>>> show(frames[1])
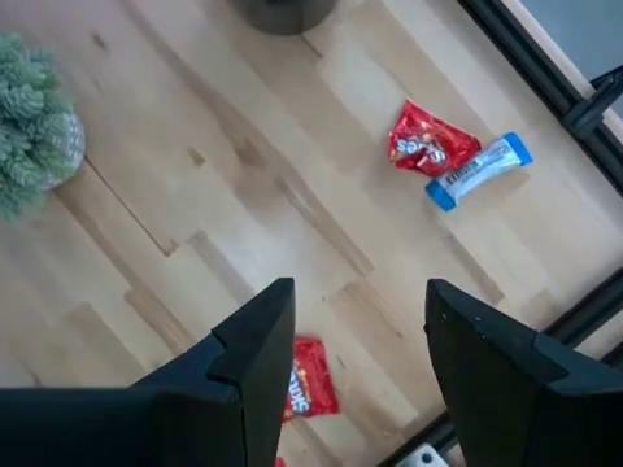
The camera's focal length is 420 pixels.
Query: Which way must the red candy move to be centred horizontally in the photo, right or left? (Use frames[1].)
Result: left
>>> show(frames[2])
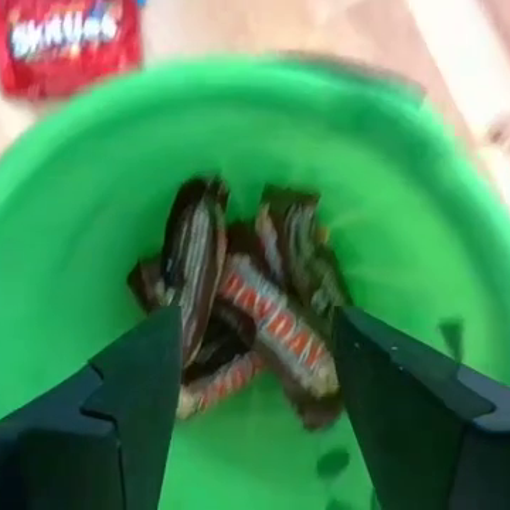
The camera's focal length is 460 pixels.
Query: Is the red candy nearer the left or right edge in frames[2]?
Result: left
